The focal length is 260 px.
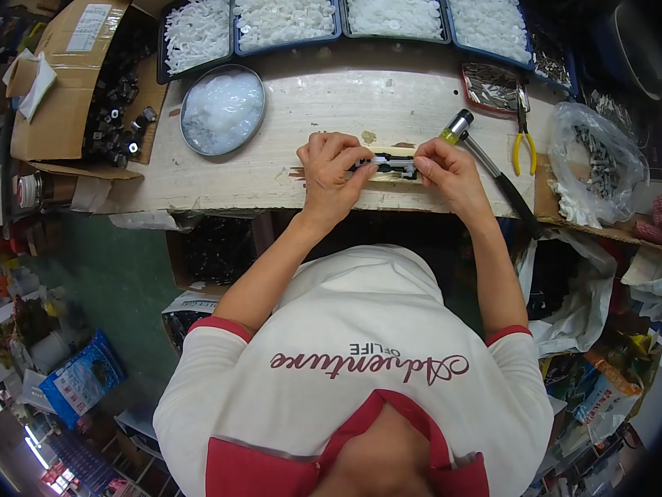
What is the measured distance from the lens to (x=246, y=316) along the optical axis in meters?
0.314

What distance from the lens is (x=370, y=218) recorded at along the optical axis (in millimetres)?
565

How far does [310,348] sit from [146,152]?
1.390 ft

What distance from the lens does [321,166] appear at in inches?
10.24

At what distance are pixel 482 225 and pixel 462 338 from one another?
4.83 inches

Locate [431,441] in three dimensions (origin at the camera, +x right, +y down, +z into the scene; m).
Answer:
(0.072, 0.135, 0.130)

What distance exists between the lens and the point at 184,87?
12.41 inches

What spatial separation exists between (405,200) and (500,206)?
6.05 inches

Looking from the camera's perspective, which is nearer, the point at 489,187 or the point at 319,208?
the point at 319,208

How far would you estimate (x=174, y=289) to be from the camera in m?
1.135

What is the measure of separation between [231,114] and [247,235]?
54.9 cm

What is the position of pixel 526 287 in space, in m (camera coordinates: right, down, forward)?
(0.423, 0.087, 0.426)

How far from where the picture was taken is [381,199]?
0.335 m

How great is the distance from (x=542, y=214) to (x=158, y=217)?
652 mm

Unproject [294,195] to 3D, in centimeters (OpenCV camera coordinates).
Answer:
(-5.0, -7.3, 34.4)

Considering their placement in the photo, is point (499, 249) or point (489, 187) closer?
point (499, 249)

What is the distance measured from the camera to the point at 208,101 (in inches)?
11.59

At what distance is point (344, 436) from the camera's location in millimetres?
143

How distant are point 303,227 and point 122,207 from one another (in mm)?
389

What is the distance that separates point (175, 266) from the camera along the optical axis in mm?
871
